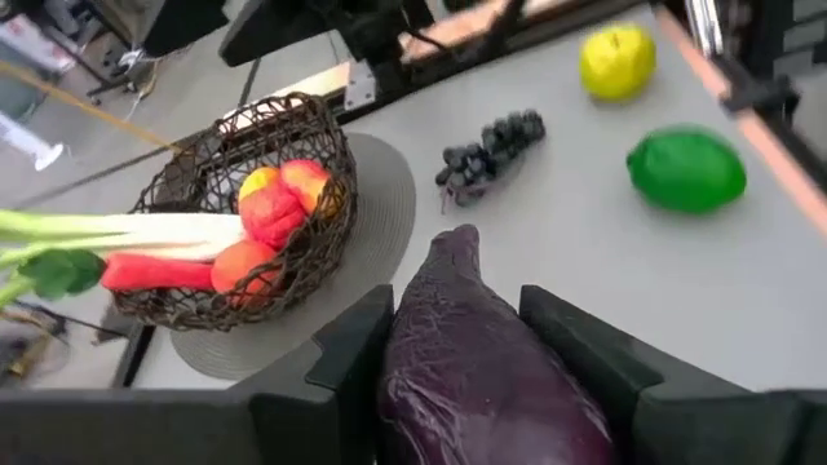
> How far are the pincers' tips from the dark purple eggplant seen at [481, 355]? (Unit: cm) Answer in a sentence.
The dark purple eggplant seen at [481, 355] lies roughly 3.8 cm from the fingertips.
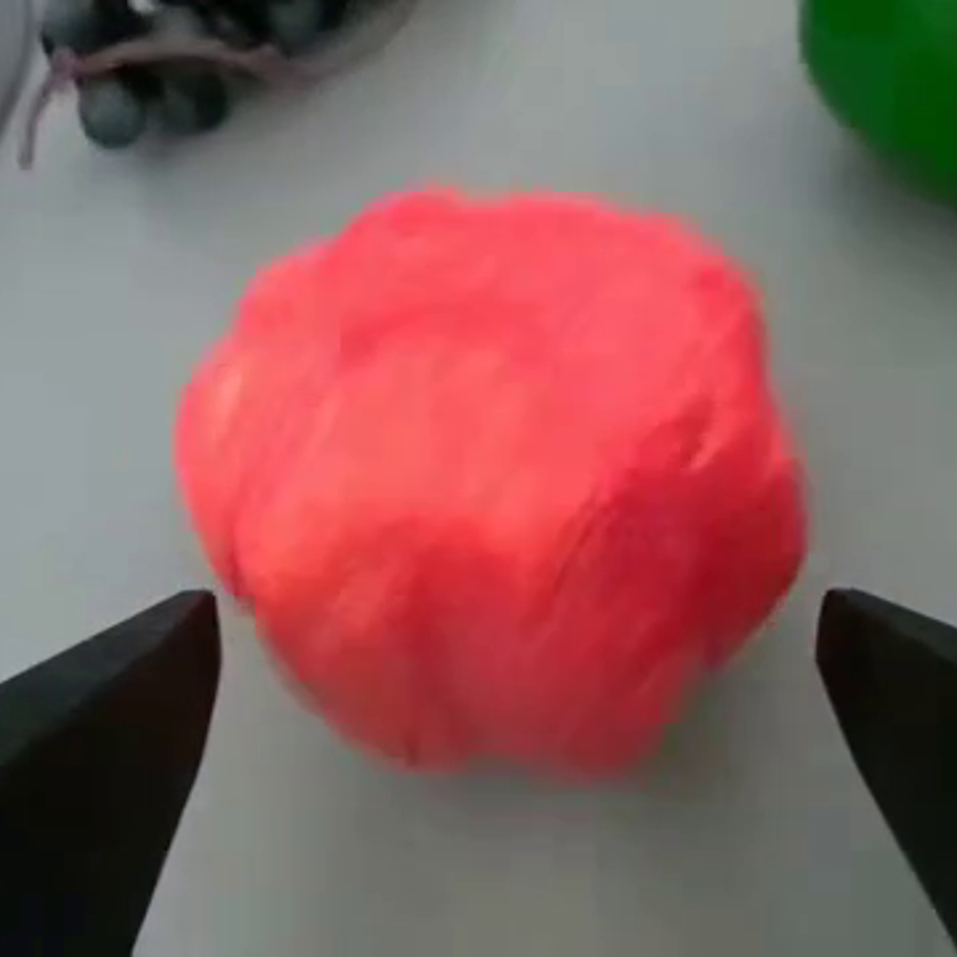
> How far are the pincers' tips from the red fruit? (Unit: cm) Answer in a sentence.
The red fruit lies roughly 3.6 cm from the fingertips.
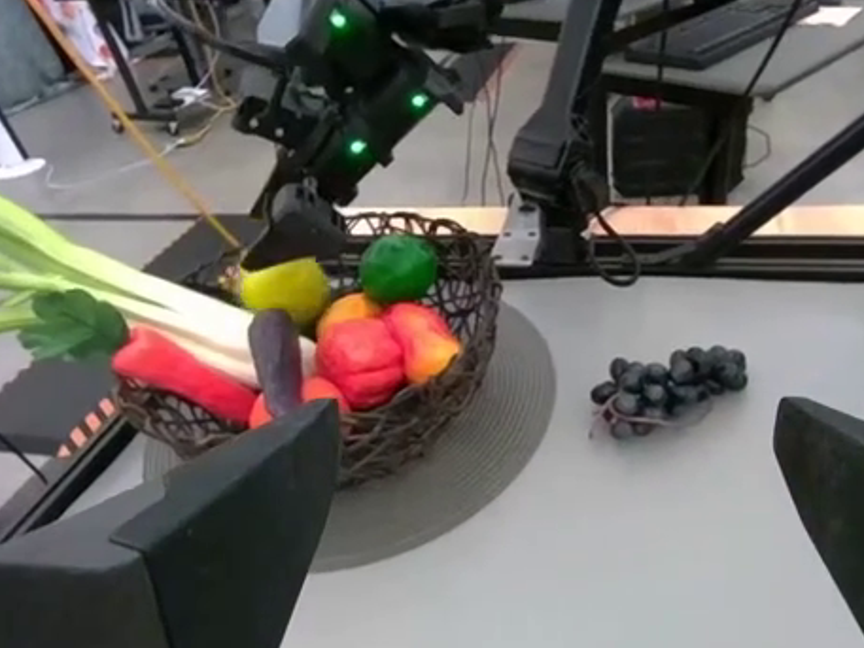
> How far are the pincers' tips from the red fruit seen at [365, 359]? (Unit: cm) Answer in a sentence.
The red fruit seen at [365, 359] lies roughly 39.6 cm from the fingertips.
